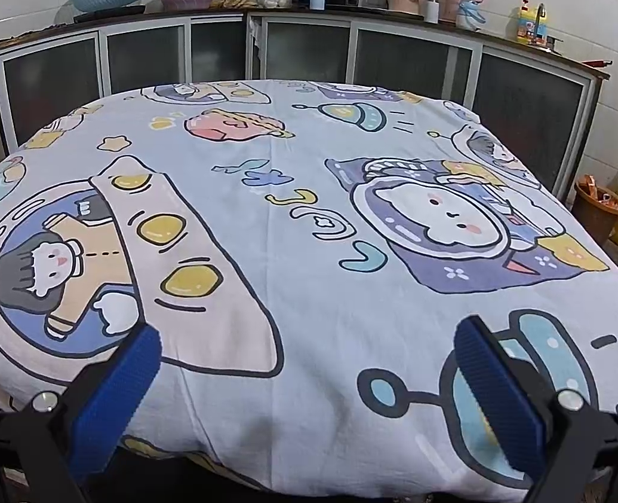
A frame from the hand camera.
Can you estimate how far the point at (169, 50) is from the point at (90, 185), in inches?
58.9
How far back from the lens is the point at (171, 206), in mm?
337
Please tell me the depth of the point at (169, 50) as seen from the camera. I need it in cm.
148.2
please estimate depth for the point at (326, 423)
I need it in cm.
17.6
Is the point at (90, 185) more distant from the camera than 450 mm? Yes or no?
no
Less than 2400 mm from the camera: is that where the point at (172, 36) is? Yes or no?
yes
